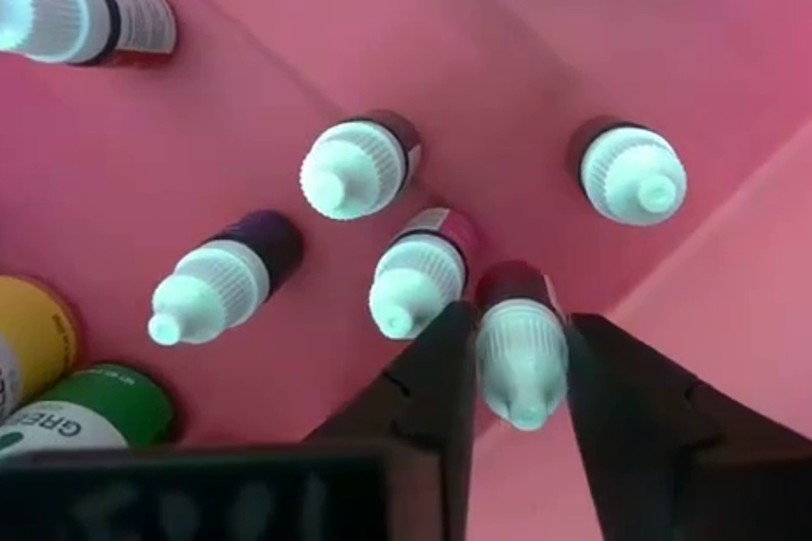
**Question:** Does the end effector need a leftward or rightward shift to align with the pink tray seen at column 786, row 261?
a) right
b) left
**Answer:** a

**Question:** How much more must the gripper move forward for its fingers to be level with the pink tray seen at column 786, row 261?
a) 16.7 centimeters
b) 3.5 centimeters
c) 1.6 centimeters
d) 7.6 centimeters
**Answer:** b

